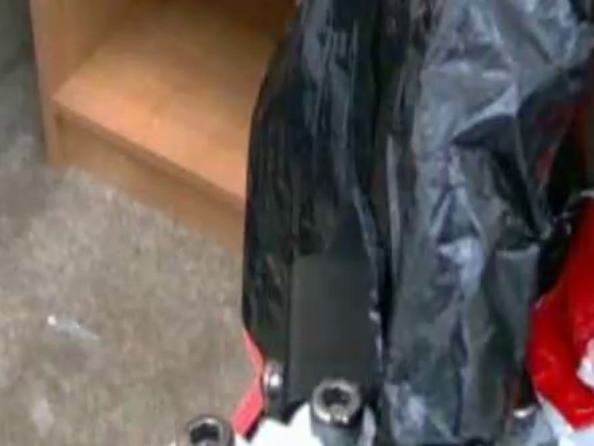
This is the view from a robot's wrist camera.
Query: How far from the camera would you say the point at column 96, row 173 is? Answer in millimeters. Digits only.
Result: 679
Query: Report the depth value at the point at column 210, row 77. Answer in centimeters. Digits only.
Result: 68.7
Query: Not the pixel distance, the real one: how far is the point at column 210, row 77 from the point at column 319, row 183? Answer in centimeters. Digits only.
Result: 57.3
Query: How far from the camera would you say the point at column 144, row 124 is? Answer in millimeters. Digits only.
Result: 636
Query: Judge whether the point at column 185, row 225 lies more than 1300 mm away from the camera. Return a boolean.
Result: false
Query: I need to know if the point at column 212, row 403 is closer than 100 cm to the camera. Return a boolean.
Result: true
